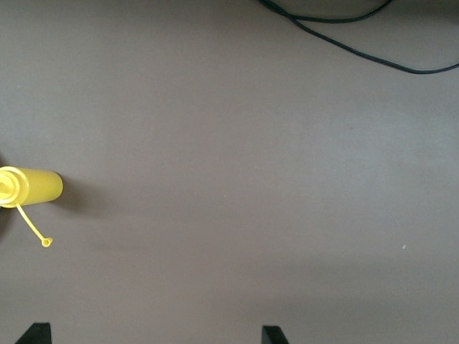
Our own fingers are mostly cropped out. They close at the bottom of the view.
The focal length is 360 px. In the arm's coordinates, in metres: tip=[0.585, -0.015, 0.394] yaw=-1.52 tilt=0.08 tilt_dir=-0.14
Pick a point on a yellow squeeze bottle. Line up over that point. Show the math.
Yellow squeeze bottle: at (17, 187)
Spot straight below the gripper: (170, 231)
Offset right in the image ≈ -0.170 m
Offset up in the image ≈ 0.070 m
Image right, in the arm's axes = (cos(yaw), sin(yaw)) = (cos(-1.52), sin(-1.52)) = (0.051, -0.999)
Image up, in the arm's axes = (-sin(yaw), cos(yaw)) = (0.999, 0.051)
Move = offset right × image right + offset up × image up = -0.170 × (0.051, -0.999) + 0.070 × (0.999, 0.051) = (0.061, 0.173) m
New position = tip + move = (0.585, -0.015) + (0.061, 0.173) = (0.646, 0.158) m
Length of the move = √(0.061² + 0.173²) = 0.183 m
Lined up to begin with (within 0.02 m)? 0.183 ≥ 0.02, so no
